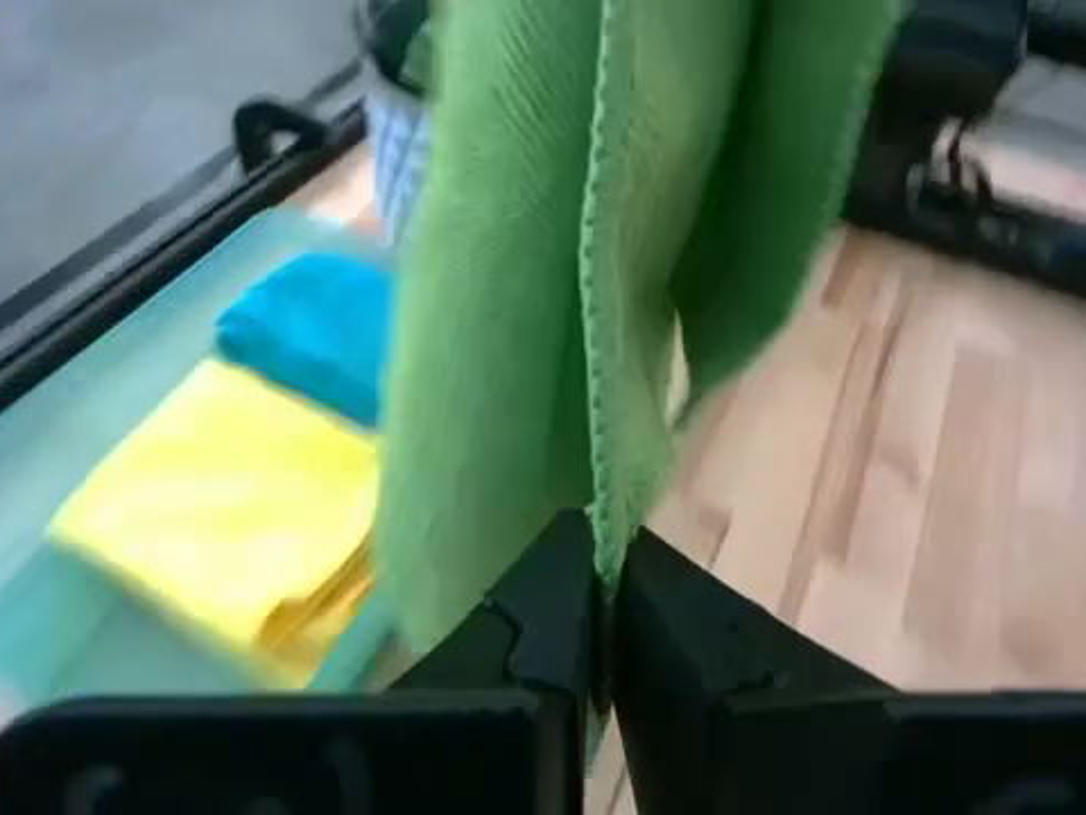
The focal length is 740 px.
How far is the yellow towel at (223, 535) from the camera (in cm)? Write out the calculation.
Physical size ≈ 10.7 cm
Opposite edges: (174, 614), (306, 404)
Apparent size = √((306 − 174)² + (614 − 404)²) = 248 px
Distance from the camera = focal length × physical size ÷ apparent size = 740 × 10.7 ÷ 248 = 31.9 cm
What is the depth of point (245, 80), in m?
2.323
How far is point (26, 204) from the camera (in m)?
1.888
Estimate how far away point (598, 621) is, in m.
0.088
